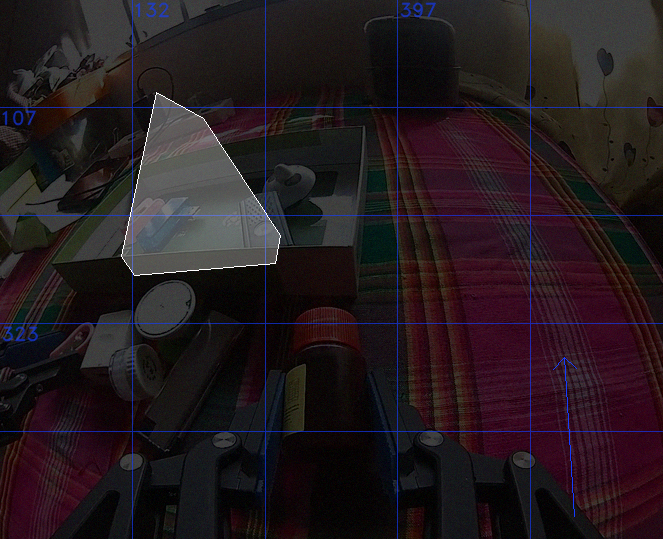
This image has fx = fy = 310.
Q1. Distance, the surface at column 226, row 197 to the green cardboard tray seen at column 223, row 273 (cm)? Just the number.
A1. 11.8

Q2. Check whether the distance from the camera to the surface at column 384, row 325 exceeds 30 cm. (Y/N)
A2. N

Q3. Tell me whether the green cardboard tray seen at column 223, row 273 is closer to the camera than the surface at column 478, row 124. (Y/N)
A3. Y

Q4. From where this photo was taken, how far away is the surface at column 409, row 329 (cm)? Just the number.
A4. 14.3

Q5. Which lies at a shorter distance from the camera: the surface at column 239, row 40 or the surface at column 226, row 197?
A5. surface at column 226, row 197

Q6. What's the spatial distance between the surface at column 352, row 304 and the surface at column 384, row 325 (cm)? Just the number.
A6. 2.0

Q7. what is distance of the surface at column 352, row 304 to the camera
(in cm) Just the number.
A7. 15.7

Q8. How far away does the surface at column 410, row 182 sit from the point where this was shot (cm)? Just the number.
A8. 23.3

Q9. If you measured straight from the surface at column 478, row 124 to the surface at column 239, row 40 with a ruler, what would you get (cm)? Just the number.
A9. 47.2

